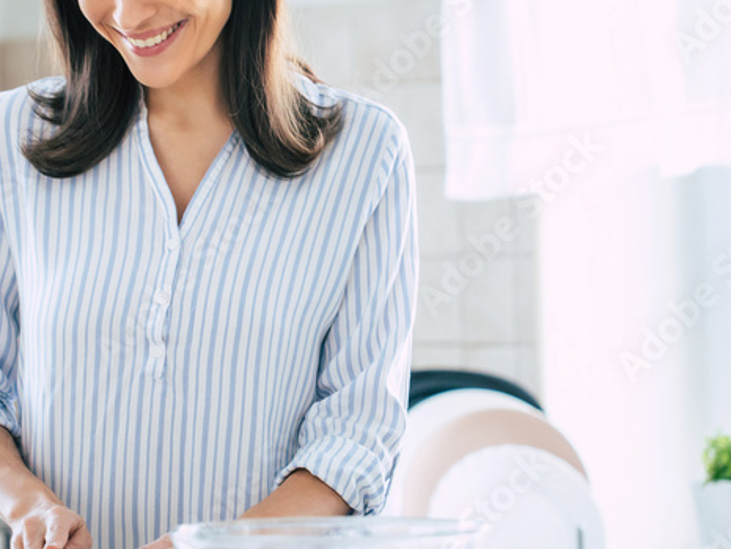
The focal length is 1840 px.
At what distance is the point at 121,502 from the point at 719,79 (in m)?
1.03

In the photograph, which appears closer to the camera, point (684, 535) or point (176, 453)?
point (176, 453)

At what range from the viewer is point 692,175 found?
2555mm

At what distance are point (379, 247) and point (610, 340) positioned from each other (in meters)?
1.00

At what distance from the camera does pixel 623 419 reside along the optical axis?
255 cm

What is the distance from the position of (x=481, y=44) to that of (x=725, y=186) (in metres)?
0.38

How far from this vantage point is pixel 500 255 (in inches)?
102

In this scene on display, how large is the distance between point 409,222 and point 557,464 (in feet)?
2.09

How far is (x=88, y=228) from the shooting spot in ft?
5.33

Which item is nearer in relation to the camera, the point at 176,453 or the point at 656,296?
the point at 176,453

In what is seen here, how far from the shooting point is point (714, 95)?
228 centimetres

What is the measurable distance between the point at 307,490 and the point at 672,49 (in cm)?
105

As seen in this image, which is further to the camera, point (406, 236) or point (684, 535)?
point (684, 535)

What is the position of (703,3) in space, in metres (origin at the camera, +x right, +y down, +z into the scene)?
(0.42, -0.34, 2.30)

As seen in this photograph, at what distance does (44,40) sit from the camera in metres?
1.87

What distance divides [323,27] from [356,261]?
1.18 metres

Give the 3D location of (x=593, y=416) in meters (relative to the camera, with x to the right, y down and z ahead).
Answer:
(0.31, 0.19, 2.55)

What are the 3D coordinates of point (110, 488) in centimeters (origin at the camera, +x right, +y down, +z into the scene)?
(-22, 19, 161)

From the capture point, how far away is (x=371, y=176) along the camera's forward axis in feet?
5.35

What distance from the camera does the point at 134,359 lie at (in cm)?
160

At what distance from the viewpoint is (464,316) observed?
263cm
